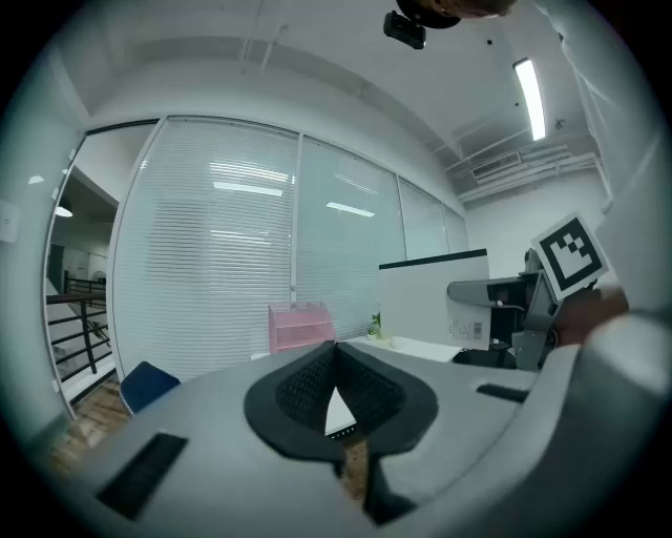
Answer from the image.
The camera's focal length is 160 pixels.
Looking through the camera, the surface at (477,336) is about 7 inches away.
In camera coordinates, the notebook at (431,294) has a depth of 9 inches.
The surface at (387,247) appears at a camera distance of 54 inches.
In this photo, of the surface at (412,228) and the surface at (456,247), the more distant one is the surface at (456,247).
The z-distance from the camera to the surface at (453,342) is 8 inches.
